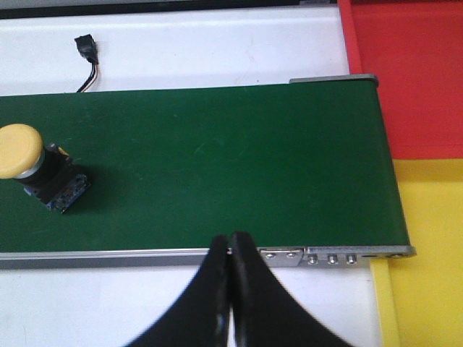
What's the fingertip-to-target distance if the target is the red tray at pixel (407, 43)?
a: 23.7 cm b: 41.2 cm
b
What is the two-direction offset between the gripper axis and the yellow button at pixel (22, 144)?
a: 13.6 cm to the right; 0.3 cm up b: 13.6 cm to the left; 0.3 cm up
b
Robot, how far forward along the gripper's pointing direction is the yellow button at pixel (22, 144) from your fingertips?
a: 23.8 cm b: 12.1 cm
b
